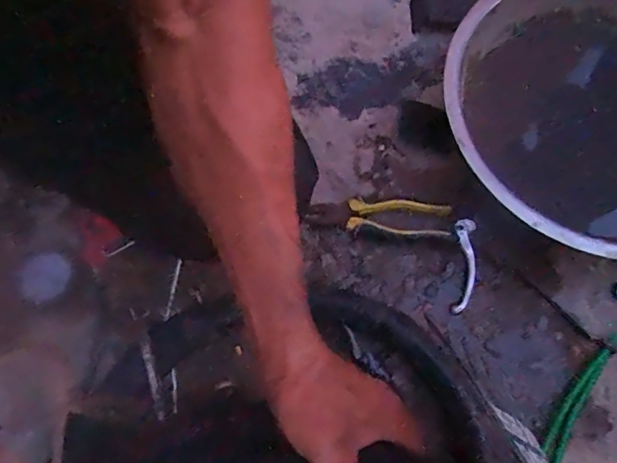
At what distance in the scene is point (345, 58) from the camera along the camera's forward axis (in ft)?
2.210

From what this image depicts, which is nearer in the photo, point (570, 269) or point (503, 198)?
point (503, 198)

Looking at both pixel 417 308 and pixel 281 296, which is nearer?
pixel 281 296

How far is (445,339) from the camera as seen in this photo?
527mm

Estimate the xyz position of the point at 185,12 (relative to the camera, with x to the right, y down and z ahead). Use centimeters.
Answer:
(-6.9, -12.4, 26.9)

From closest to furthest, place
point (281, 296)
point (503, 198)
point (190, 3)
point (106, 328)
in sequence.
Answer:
point (190, 3) → point (281, 296) → point (503, 198) → point (106, 328)

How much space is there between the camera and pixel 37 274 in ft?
1.842

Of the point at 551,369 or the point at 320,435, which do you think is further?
the point at 551,369

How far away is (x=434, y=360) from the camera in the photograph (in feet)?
1.697

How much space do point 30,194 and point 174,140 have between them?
0.367m

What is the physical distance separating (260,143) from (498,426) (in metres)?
0.404

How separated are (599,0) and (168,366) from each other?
0.662m

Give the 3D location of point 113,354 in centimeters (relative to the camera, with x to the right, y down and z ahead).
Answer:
(-21.4, 13.6, 52.7)

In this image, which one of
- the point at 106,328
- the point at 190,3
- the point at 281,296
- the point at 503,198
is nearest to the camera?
the point at 190,3

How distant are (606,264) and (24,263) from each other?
0.701m

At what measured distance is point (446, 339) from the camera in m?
0.528

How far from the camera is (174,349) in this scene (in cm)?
53.7

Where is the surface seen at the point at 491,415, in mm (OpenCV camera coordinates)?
(200, 201, 493)

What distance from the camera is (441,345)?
0.524m

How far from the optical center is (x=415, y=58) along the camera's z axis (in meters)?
0.650

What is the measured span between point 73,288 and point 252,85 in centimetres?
38.7

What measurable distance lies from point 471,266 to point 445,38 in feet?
1.062

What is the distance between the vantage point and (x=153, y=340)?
540mm
